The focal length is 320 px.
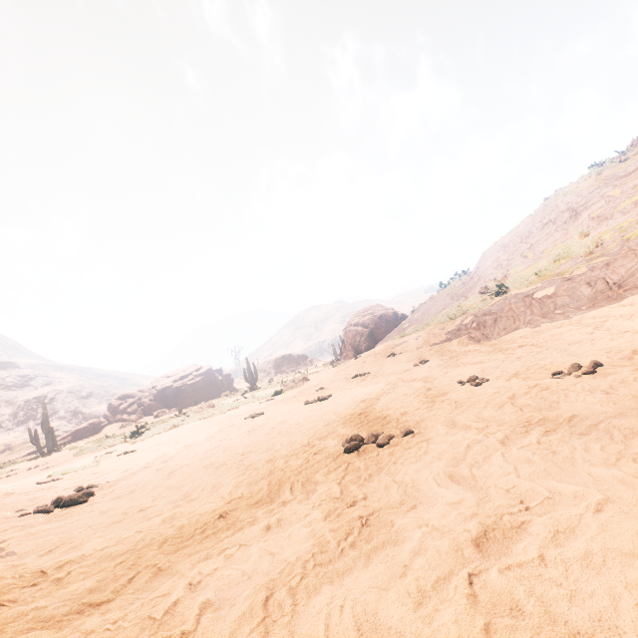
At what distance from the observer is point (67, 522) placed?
348 centimetres

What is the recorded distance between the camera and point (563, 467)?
2.05 meters

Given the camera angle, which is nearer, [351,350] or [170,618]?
[170,618]

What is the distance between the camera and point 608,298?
7871mm

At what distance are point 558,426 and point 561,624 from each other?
2042 millimetres

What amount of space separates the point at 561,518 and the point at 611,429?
1252 millimetres

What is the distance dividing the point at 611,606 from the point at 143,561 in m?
2.45

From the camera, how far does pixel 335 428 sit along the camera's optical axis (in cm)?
500

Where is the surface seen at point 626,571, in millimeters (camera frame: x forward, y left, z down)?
(1143, -1102, 905)

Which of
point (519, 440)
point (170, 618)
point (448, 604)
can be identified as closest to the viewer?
point (448, 604)

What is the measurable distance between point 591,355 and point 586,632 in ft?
16.8

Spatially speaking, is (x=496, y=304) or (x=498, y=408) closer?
(x=498, y=408)

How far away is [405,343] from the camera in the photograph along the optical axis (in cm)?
1273

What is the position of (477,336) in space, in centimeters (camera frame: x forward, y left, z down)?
(1034, -512, 57)

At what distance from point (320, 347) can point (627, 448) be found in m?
75.7

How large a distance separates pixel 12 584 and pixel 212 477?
239cm

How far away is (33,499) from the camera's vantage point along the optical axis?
5.32m

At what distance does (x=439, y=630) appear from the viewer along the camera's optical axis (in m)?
1.04

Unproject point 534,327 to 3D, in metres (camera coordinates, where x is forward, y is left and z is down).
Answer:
(8.79, -5.95, 0.23)

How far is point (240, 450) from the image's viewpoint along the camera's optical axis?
207 inches

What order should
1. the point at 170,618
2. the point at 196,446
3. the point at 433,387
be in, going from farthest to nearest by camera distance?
the point at 196,446, the point at 433,387, the point at 170,618

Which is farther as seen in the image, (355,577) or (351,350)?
(351,350)

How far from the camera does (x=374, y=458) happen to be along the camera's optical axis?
3.17m
